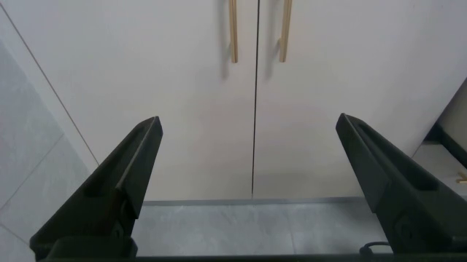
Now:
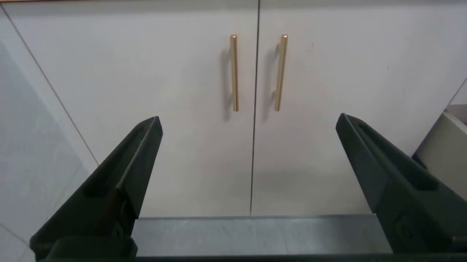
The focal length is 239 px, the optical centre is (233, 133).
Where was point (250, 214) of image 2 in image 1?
[252, 197]
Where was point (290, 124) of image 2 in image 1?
[296, 86]
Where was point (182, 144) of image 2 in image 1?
[175, 112]
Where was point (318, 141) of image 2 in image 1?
[328, 108]
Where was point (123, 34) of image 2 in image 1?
out of view
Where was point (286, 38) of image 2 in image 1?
out of view
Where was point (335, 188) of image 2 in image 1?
[345, 167]
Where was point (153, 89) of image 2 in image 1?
[140, 40]
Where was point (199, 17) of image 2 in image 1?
out of view
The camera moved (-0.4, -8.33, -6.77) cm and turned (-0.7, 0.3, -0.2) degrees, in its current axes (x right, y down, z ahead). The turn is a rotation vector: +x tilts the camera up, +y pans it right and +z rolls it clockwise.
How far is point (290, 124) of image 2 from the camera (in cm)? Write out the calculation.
In image 1: (296, 86)
Lens distortion: small
With the camera's turn undone = (296, 86) rotated by (0.7, -0.3, 0.2) degrees = (295, 83)
Shift in y = 83 - 124 = -41 px
Pixels from centre = 83 - 133 = -50 px
Depth = (focal length * move down - pixels from centre * move ahead) / shift = (239 * (-8.33) - (-50) * (-6.77)) / (-41) = (-1990.87 - 338.5) / (-41) = -2329.37 / (-41) = 56.8 cm
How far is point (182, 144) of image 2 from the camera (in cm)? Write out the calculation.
In image 1: (175, 112)
Lens distortion: small
With the camera's turn undone = (175, 112) rotated by (0.7, -0.3, 0.2) degrees = (174, 109)
Shift in y = 109 - 144 = -35 px
Pixels from centre = 109 - 133 = -24 px
Depth = (focal length * move down - pixels from centre * move ahead) / shift = (239 * (-8.33) - (-24) * (-6.77)) / (-35) = (-1990.87 - 162.48) / (-35) = -2153.35 / (-35) = 61.5 cm
